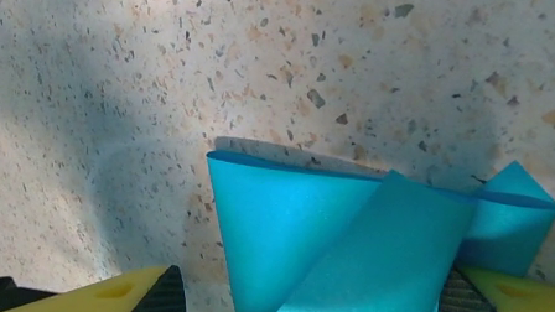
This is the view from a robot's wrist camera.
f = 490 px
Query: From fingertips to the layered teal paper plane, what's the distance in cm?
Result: 0.9
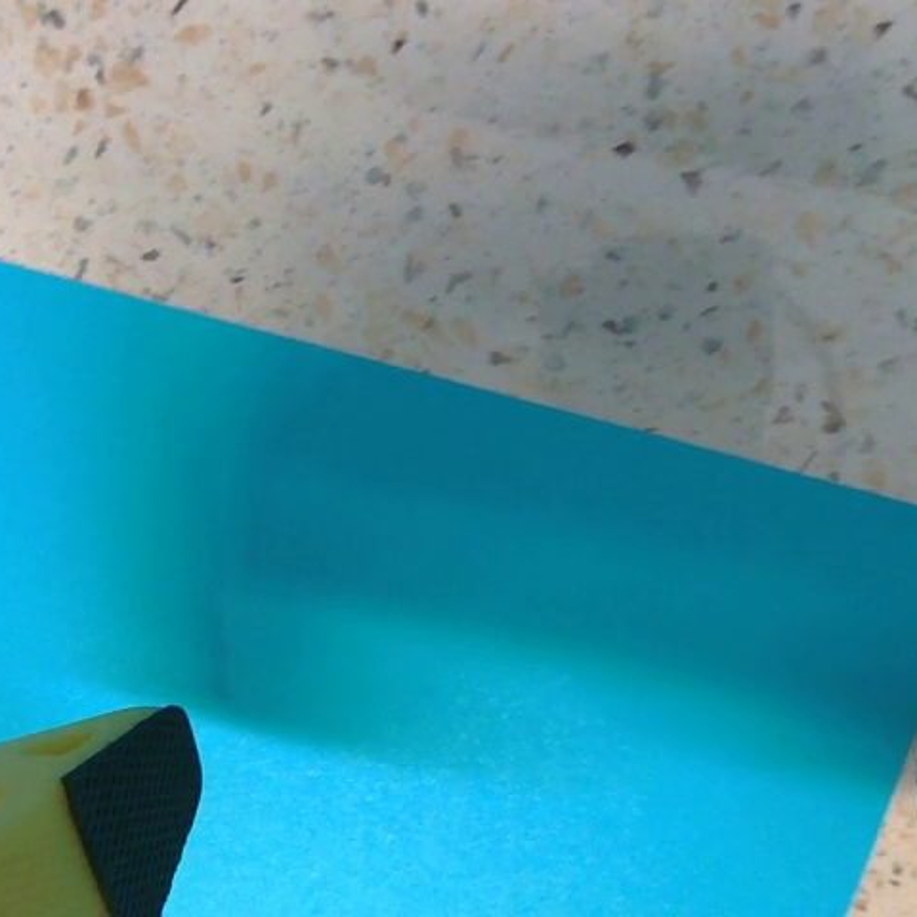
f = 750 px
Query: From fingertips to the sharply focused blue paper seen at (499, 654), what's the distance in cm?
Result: 1.3
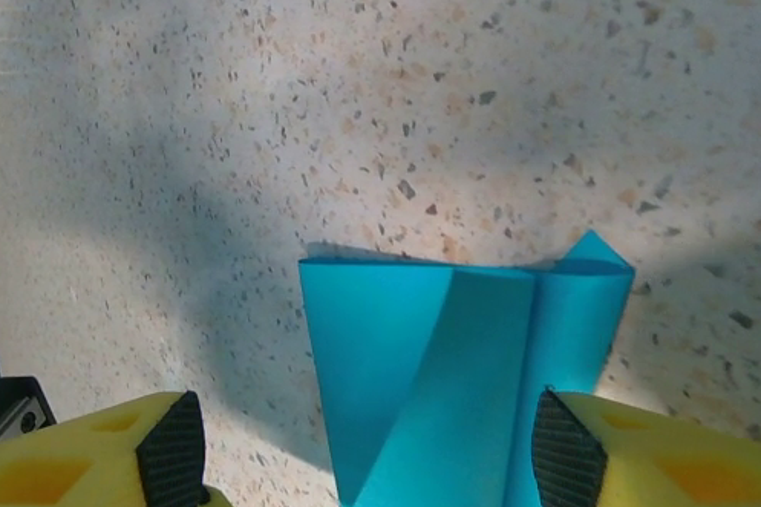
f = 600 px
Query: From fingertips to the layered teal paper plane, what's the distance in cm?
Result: 3.5
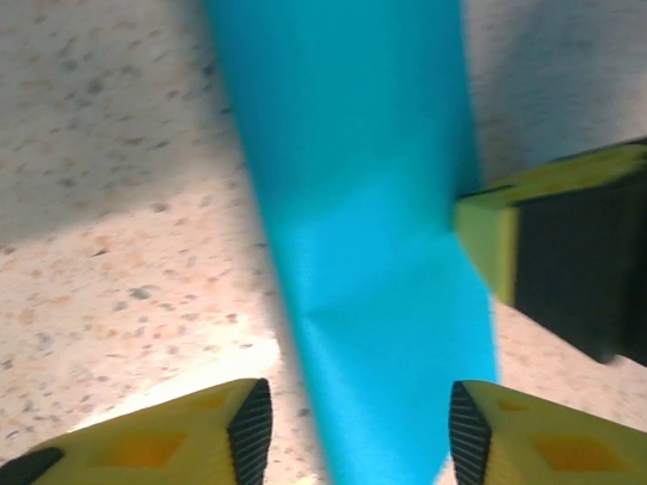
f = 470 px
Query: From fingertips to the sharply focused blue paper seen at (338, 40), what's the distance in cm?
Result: 10.3
